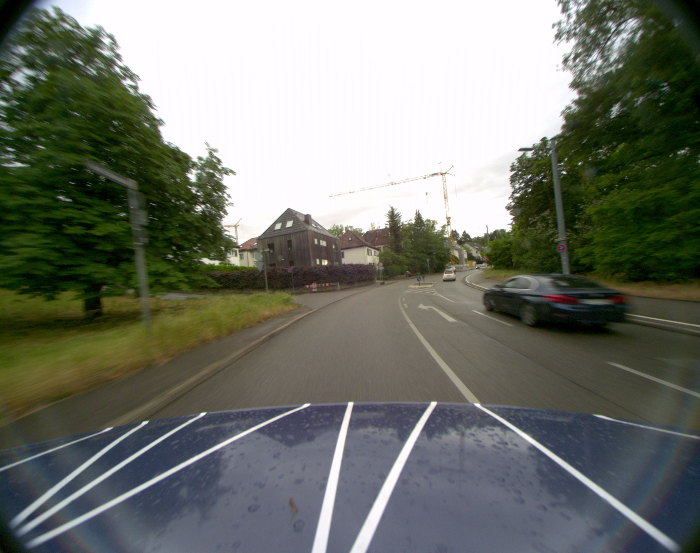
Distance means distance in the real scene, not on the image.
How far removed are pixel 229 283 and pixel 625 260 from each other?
33.7m

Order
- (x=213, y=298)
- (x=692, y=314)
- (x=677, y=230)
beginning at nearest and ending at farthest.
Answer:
1. (x=692, y=314)
2. (x=677, y=230)
3. (x=213, y=298)

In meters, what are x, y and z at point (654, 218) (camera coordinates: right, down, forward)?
(15.53, -3.13, 12.61)

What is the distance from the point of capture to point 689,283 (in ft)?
39.9

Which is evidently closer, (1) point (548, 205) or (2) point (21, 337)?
(2) point (21, 337)

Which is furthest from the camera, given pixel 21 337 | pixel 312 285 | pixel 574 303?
pixel 312 285

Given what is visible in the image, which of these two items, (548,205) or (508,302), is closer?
(508,302)

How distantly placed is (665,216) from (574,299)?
14.0m

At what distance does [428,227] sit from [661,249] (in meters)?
57.0

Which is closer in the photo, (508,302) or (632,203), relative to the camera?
(508,302)

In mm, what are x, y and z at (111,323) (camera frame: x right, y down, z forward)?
(-10870, 1979, 11123)

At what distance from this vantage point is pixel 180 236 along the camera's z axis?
11.2 meters

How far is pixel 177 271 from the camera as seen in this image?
460 inches

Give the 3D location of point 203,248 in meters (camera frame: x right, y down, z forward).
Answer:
(-8.22, -1.74, 13.65)

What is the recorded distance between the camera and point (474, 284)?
24.1m

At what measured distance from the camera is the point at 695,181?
1172cm

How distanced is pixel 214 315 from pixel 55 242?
6.65 m

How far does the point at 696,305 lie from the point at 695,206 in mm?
7389

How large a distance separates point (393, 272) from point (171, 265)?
130 feet

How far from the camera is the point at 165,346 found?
16.2ft

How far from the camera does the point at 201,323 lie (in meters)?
6.68

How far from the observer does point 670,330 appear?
4443mm

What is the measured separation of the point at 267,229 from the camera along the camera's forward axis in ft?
117
